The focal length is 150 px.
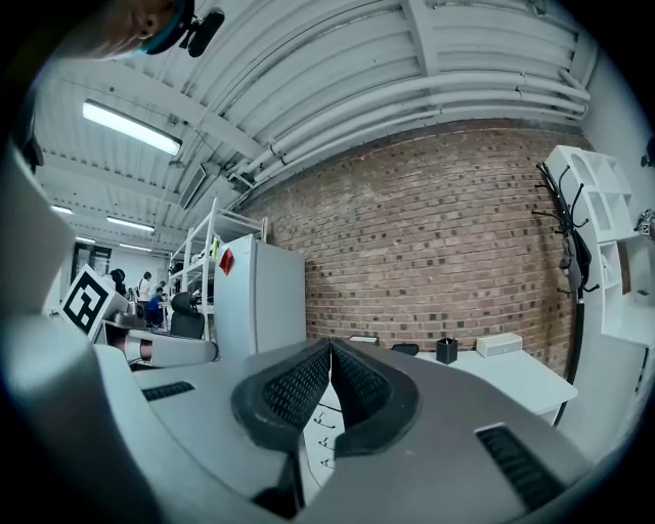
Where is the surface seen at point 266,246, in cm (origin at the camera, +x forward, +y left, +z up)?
(94.6, 41.4, 10.5)

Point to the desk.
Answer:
(512, 374)

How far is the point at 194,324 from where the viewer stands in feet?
2.745

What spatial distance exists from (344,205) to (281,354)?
1.311m

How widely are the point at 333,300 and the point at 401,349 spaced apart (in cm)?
60.6

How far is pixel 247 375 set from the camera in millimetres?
58

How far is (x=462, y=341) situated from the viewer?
2.414ft

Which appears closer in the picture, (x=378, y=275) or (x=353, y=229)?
(x=378, y=275)

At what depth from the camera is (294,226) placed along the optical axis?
1.502 meters

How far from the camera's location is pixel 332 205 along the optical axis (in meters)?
1.325

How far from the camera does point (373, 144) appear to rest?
1215mm

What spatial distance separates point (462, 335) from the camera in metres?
0.744

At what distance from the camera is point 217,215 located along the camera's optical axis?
1.216 m

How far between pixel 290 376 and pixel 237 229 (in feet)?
5.905

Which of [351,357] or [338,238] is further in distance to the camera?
[338,238]

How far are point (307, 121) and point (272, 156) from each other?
0.518 m

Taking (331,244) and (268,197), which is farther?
(268,197)

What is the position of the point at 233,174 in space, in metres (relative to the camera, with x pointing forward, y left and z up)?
(1.495, 1.141, 1.033)
